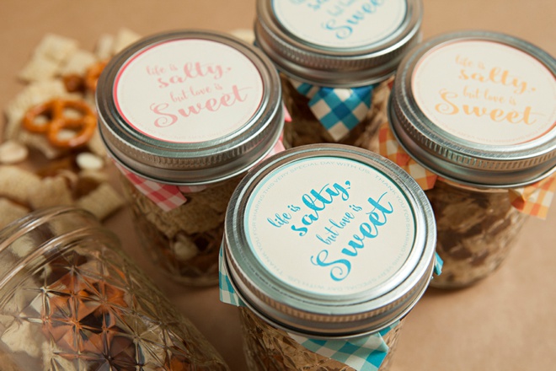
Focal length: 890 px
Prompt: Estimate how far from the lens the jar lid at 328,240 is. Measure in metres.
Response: approx. 0.303 metres

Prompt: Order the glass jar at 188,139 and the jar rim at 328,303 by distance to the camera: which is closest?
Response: the jar rim

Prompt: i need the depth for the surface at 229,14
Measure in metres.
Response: approx. 0.504 metres

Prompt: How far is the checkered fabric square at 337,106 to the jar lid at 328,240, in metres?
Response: approx. 0.082 metres

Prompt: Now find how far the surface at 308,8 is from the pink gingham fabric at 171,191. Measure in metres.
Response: approx. 0.104 metres

